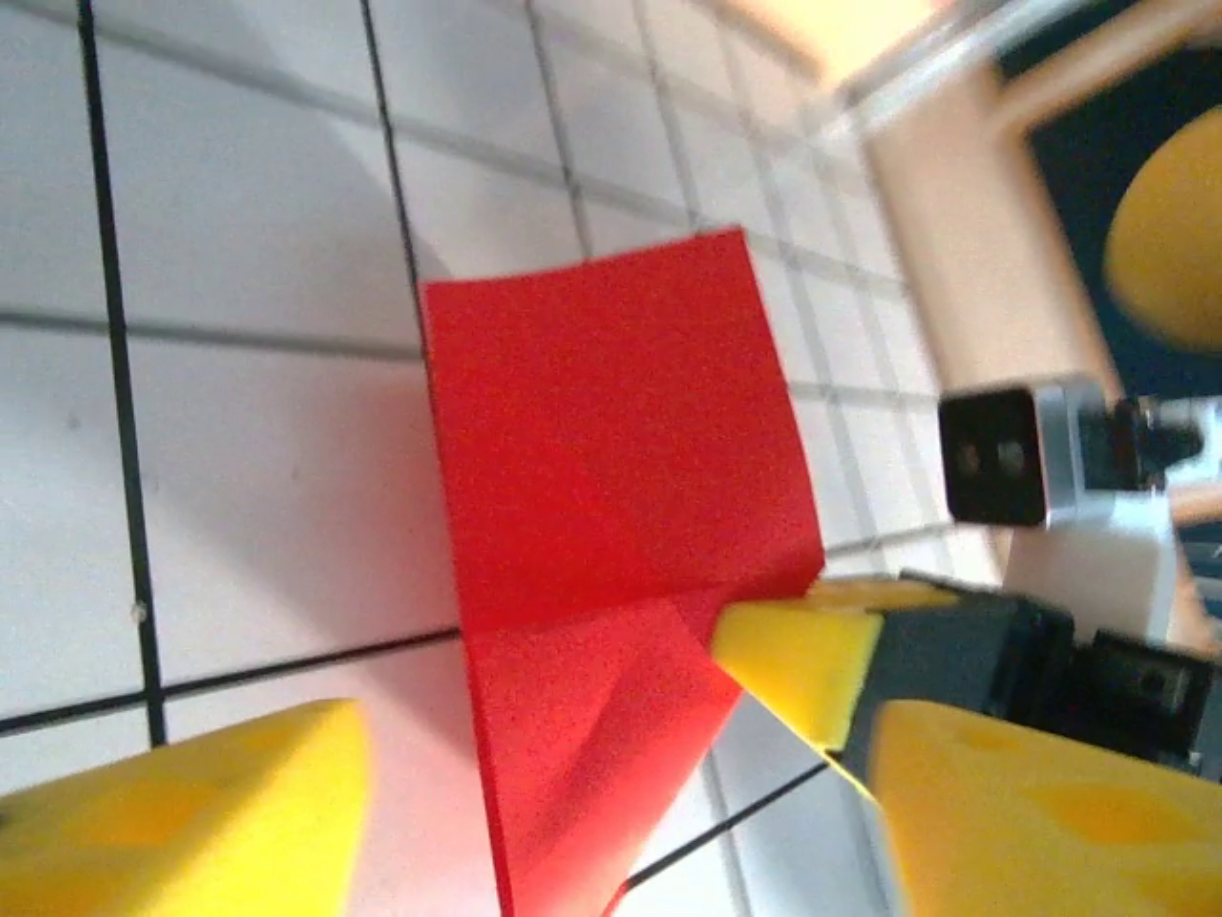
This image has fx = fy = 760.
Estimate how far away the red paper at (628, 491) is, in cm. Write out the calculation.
Physical span ≈ 14.9 cm
Edges: (599, 262), (669, 804)
Apparent span = √((669 − 599)² + (804 − 262)²) = 547 px
Depth = focal length × physical span / apparent span = 760 × 14.9 / 547 = 20.7 cm
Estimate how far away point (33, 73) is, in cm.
21.2
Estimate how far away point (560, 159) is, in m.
0.37
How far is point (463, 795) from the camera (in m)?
0.24
